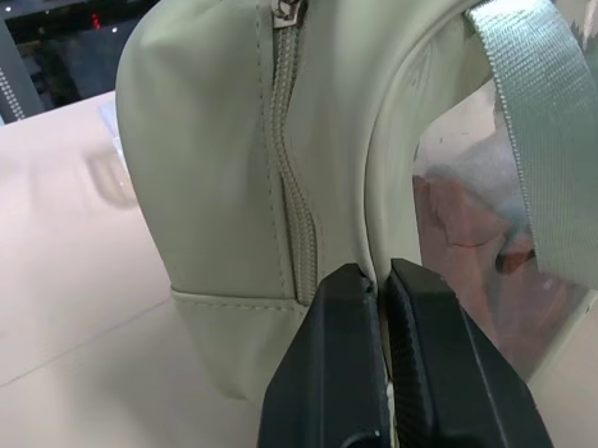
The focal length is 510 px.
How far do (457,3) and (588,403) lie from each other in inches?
5.81

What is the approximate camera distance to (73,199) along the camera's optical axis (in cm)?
37.7

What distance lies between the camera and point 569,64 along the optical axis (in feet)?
0.321

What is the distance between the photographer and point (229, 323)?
15.8 centimetres

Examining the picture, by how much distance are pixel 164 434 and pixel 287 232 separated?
11.0 centimetres

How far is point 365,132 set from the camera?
92mm

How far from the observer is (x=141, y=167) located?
0.143 m

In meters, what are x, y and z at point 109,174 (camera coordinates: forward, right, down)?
(0.401, -0.147, -0.038)

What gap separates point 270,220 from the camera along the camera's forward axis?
0.134 m

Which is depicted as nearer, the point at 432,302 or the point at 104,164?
the point at 432,302

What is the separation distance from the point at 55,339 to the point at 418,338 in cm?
23.2

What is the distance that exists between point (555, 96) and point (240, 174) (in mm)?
76

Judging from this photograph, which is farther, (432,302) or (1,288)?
(1,288)

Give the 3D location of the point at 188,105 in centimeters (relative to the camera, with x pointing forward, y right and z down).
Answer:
(13.2, -2.8, -3.0)

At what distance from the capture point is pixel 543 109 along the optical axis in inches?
3.95

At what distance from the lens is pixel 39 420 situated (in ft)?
0.690

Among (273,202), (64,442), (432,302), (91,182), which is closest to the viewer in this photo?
(432,302)

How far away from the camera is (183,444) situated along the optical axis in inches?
7.36

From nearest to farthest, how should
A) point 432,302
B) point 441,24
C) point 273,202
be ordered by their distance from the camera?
point 432,302
point 441,24
point 273,202

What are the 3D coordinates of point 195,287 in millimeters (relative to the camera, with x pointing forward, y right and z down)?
(157, -32, 20)

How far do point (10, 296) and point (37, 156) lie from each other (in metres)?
0.205

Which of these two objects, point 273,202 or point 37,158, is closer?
point 273,202

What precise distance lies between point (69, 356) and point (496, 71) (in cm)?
22.4
